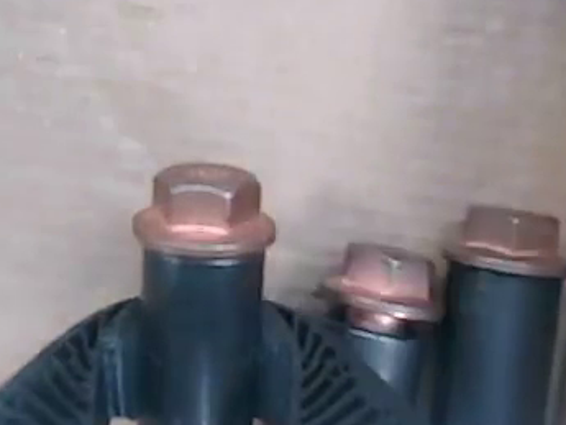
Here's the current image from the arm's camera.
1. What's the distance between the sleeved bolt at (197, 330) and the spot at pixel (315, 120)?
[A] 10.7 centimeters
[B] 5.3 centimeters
[B]
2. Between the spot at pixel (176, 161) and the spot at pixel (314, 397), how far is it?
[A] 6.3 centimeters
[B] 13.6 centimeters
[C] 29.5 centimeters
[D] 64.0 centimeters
[A]
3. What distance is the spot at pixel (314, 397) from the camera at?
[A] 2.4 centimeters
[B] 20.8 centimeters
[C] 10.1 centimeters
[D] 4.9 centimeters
[C]
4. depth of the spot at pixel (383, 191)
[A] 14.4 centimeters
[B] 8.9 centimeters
[A]
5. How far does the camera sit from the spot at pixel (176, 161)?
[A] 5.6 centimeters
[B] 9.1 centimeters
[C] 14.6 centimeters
[C]
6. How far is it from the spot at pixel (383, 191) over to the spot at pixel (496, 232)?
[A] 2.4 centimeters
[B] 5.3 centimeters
[A]
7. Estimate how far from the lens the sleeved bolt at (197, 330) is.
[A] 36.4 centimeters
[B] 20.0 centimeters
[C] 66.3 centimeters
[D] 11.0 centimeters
[D]
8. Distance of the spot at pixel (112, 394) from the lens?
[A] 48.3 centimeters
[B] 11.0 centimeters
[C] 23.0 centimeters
[B]
